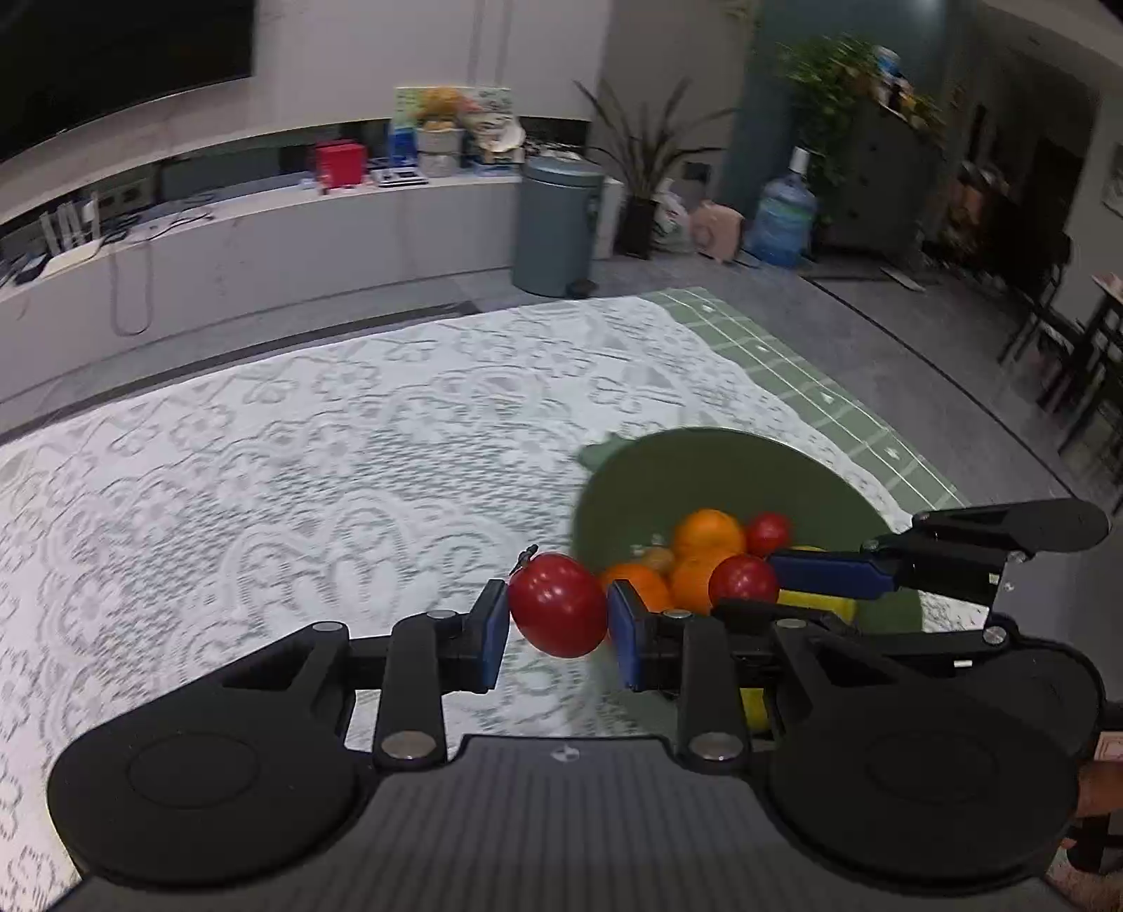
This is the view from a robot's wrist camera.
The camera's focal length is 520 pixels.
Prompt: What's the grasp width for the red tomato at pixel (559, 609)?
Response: 2.7 centimeters

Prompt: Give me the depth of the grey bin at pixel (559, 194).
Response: 129.8 centimeters

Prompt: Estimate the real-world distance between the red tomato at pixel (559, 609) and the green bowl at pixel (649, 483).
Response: 16.8 centimeters

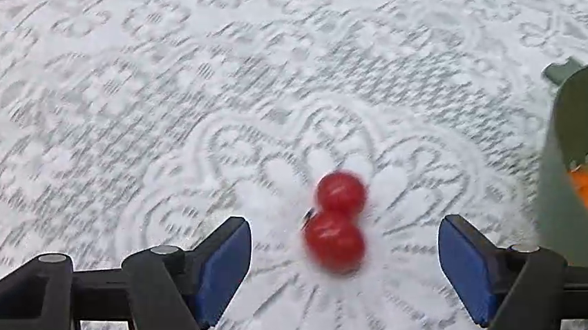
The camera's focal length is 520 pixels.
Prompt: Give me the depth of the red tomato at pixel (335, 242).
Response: 25.9 centimeters

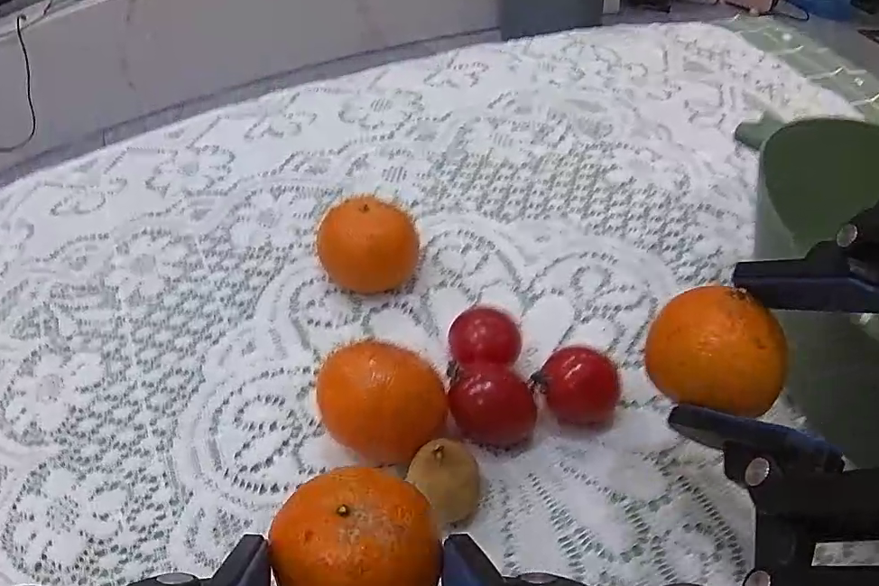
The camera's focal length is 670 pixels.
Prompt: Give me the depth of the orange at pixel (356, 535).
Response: 14.4 centimeters

